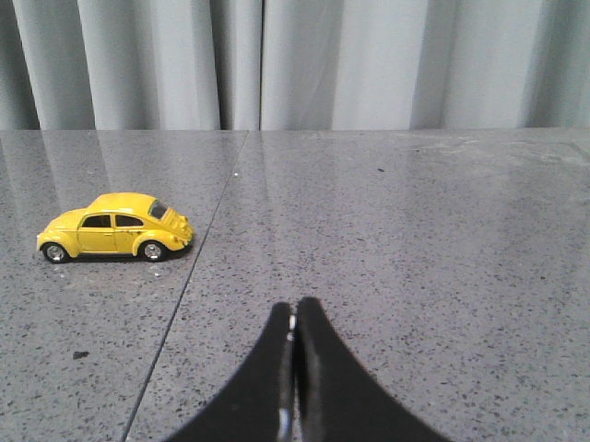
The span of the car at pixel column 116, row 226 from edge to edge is 5 cm.
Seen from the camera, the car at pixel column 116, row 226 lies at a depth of 32 cm.
